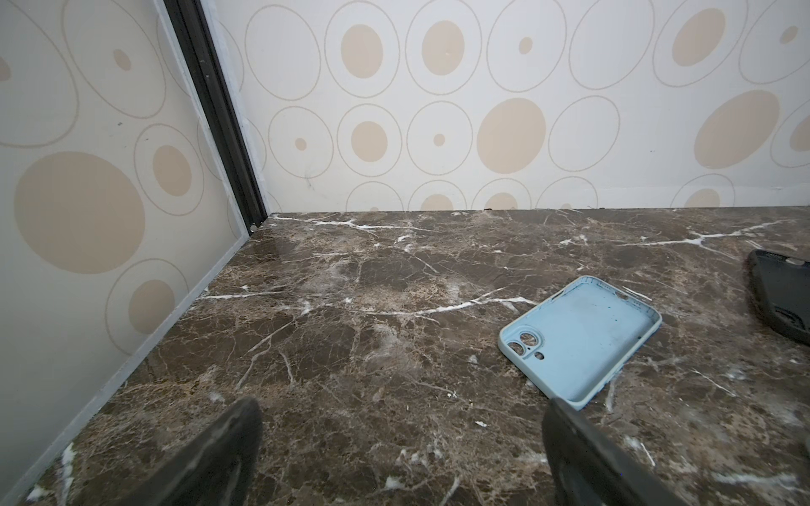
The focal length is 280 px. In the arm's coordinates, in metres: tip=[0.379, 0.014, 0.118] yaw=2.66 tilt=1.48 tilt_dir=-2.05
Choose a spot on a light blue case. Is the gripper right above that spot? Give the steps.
Light blue case: at (583, 331)
Spot straight below the gripper: below the picture
Gap right in the picture ≈ 0.163 m
Gap up in the picture ≈ 0.128 m
Picture right, in the arm's axes = (cos(yaw), sin(yaw)) = (cos(2.66), sin(2.66)) = (-0.886, 0.463)
Picture up, in the arm's axes = (-sin(yaw), cos(yaw)) = (-0.463, -0.886)
Move = gap right × picture right + gap up × picture up = 0.163 × (-0.886, 0.463) + 0.128 × (-0.463, -0.886) = (-0.204, -0.038) m
Target = tip + move = (0.379, 0.014) + (-0.204, -0.038) = (0.175, -0.024) m
Length of the move = √((-0.204)² + (-0.038)²) = 0.208 m
Lined up (within 0.02 m)? 0.208 ≥ 0.02, so no
